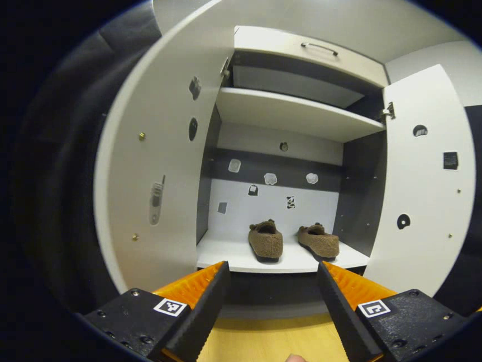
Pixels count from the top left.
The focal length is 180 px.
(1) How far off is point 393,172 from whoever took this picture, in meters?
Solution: 0.333
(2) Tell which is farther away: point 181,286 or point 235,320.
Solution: point 235,320
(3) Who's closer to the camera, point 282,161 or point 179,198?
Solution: point 179,198
